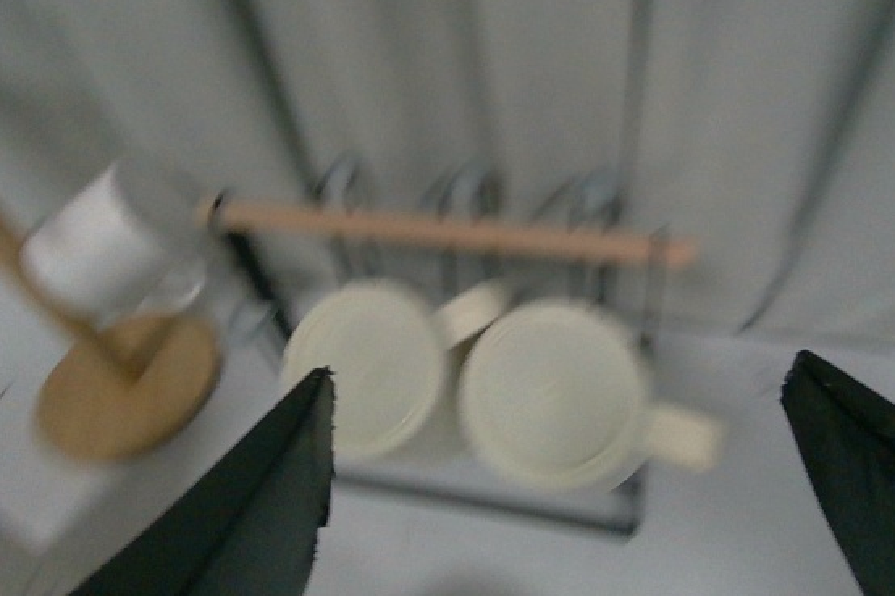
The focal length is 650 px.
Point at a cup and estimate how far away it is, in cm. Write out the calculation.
Position in the image: (563, 414)
Edge pixels: (491, 328), (631, 473)
Apparent span = √((631 - 491)² + (473 - 328)²) = 202 px
Actual span ≈ 7.9 cm
Distance from the camera = focal length × actual span / apparent span = 650 × 7.9 / 202 = 25.4 cm
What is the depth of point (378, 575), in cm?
36.5
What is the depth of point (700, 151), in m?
0.309
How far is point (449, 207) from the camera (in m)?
0.339
